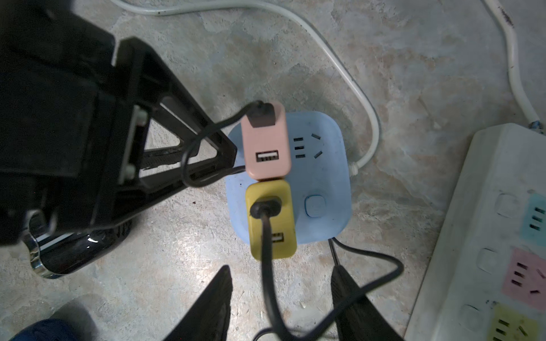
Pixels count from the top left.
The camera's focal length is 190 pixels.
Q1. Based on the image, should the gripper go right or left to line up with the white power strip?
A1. right

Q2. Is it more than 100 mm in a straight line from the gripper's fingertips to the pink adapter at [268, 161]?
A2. no

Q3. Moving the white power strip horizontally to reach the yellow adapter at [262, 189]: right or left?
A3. left

